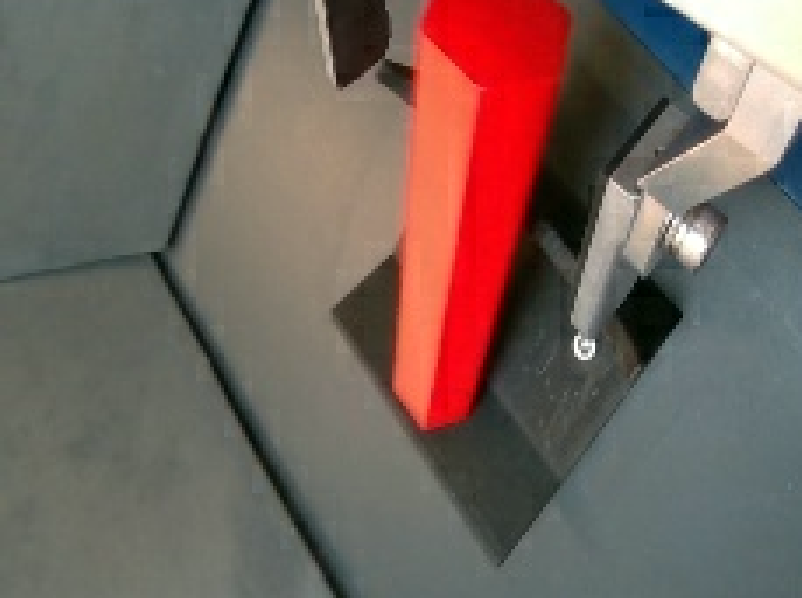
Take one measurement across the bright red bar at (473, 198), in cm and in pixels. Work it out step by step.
Physical span ≈ 3.7 cm
Edge pixels: (407, 187), (527, 207)
Apparent span = sqrt((527 - 407)^2 + (207 - 187)^2) = 122 px
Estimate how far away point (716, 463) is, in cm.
21.6
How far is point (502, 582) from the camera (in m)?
0.272
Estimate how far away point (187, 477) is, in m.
0.348
